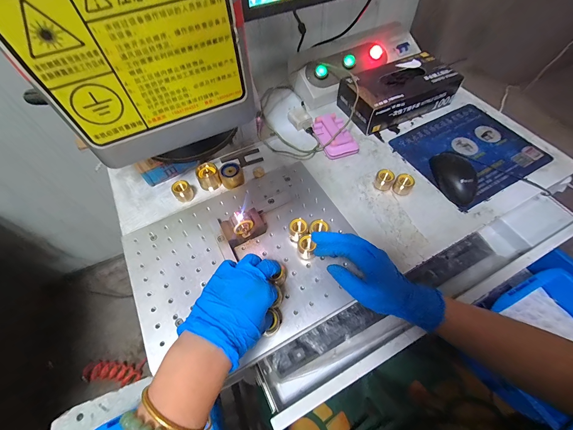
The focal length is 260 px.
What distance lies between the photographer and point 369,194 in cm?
47.5

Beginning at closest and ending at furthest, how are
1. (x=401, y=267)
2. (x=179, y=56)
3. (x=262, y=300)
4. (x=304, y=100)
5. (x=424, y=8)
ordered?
(x=179, y=56) < (x=262, y=300) < (x=401, y=267) < (x=304, y=100) < (x=424, y=8)

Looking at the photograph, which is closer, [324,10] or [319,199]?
[319,199]

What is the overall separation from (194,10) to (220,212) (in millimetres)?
360

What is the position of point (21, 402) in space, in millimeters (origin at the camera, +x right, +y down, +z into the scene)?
(-759, 538, 756)

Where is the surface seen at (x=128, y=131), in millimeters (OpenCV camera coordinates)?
(-84, -45, 141)

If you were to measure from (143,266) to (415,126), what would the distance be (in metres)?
0.58

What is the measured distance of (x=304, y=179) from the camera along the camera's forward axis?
0.49 metres

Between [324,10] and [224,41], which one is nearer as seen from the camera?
[224,41]

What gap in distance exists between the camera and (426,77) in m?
0.54

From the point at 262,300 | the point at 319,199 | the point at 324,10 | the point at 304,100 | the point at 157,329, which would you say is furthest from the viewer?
the point at 324,10

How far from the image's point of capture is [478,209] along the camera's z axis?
449 mm

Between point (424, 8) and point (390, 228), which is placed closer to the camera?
point (390, 228)

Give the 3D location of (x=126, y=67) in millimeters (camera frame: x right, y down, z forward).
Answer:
(-72, -66, 119)

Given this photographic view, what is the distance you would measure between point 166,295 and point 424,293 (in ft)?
1.17

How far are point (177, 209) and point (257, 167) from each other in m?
0.17

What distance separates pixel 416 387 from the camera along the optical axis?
431mm

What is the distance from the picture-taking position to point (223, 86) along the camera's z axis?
5.78 inches

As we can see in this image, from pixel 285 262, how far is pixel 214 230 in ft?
0.41

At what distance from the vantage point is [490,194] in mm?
467

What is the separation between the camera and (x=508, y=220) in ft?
1.61

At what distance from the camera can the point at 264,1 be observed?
1.319 feet

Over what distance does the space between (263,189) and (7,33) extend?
15.33 inches
